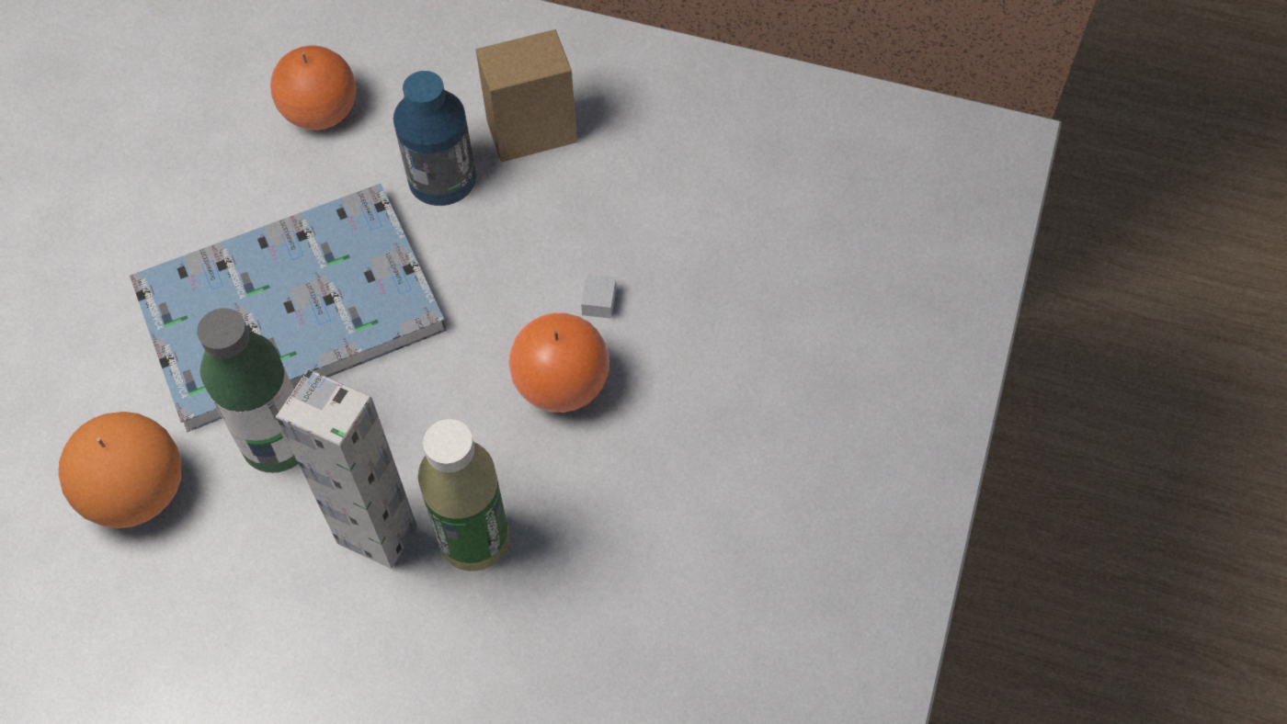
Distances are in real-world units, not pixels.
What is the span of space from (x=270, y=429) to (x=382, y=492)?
0.11 metres

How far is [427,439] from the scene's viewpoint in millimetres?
911

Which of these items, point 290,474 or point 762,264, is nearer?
point 290,474

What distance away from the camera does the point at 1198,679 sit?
1619 millimetres

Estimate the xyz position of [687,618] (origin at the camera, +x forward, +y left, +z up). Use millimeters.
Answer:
(1014, -30, -174)

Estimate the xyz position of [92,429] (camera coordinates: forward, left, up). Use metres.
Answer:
(1.008, 0.372, -0.046)

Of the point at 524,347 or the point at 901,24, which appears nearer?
the point at 524,347

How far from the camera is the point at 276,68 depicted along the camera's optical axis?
118.6 cm

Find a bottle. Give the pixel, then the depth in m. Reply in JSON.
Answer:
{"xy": [246, 388], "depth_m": 0.969}

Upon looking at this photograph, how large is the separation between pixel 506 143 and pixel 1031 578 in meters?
0.84

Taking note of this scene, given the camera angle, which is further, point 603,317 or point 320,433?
point 603,317

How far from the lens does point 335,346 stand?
1.10 meters

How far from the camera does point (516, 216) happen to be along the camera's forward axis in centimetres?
117.8

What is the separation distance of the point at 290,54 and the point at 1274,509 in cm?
120.9

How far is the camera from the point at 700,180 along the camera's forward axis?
119.4 cm

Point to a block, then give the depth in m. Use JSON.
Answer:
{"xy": [598, 296], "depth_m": 1.122}

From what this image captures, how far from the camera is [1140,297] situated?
6.093 ft

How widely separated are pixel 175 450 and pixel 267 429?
0.233 ft

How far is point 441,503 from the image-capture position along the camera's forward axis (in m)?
0.94
